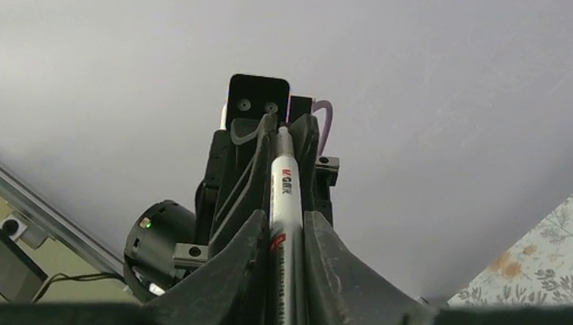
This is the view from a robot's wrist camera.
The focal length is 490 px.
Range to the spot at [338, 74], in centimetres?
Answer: 70.7
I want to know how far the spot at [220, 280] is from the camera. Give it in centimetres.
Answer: 9.1
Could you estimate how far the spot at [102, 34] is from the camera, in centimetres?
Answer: 70.3
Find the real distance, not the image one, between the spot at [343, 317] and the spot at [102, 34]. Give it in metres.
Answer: 0.718
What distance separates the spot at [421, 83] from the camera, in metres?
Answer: 0.707
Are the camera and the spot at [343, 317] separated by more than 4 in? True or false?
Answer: False
